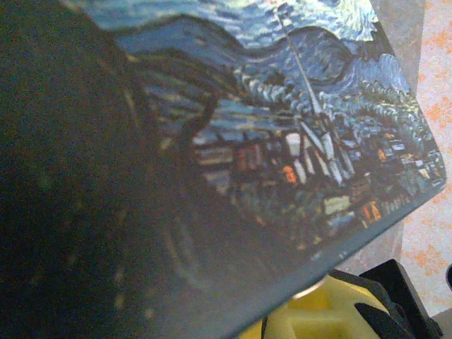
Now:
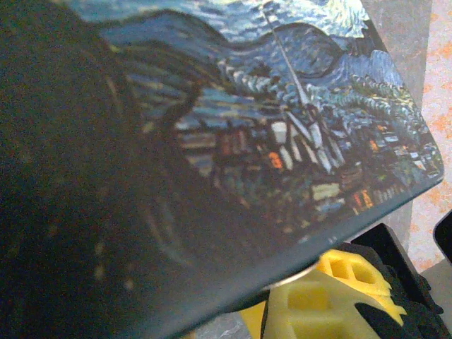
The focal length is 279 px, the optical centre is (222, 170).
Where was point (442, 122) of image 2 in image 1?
[436, 112]
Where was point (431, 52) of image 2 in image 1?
[426, 41]
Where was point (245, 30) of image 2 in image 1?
moved
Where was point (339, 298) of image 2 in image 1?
on the gripper
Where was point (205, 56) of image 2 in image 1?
moved
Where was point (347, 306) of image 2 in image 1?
on the gripper
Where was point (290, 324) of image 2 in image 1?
on the gripper
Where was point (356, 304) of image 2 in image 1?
on the gripper
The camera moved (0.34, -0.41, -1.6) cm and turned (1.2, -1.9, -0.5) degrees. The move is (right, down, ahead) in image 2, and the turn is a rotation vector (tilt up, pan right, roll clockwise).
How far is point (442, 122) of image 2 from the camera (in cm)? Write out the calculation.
Match in image 1: (436, 112)
Lens distortion: small
Without the rotation = (436, 112) rotated by (-1.2, 1.9, 0.5) degrees = (451, 119)
Shift in x = 451 - 442 = 9 px, too small to triangulate
Depth by eye: about 53.4 cm
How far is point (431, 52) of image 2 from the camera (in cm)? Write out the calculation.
Match in image 1: (426, 41)
Lens distortion: small
Without the rotation = (426, 41) rotated by (-1.2, 1.9, 0.5) degrees = (440, 47)
Shift in x = 440 - 431 = 9 px, too small to triangulate
Depth by eye: about 55.4 cm
